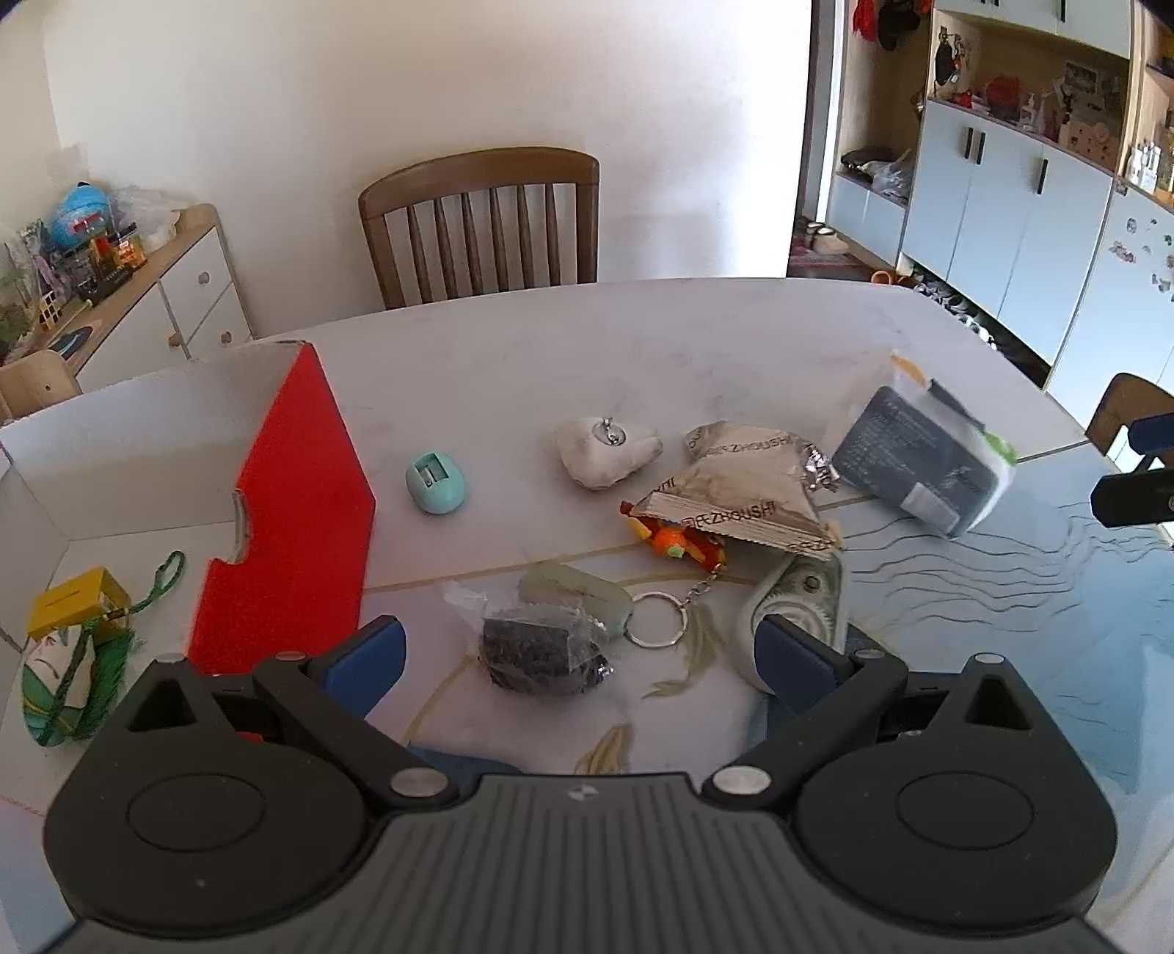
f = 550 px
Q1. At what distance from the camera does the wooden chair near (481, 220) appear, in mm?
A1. 973 mm

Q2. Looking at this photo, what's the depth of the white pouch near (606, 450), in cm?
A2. 28.6 cm

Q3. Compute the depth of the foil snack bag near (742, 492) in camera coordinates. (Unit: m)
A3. 0.246 m

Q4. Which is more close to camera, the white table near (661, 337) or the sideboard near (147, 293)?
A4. the white table

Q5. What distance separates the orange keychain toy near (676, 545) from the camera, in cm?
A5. 25.2 cm

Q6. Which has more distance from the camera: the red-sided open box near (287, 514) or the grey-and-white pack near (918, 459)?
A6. the grey-and-white pack

